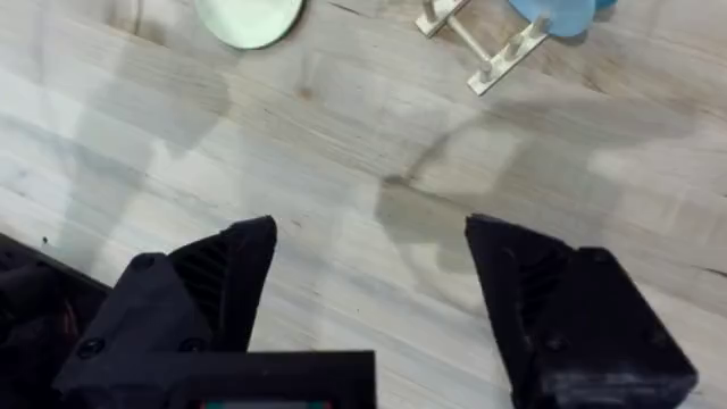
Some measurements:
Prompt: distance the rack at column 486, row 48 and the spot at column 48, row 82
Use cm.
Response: 47.8

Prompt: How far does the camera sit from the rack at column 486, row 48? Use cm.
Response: 35.8

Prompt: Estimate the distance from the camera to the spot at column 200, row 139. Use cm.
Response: 43.6

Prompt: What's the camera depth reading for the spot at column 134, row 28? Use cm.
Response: 43.4

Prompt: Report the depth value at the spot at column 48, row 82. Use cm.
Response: 47.0

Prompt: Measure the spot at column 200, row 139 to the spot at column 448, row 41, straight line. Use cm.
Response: 26.7

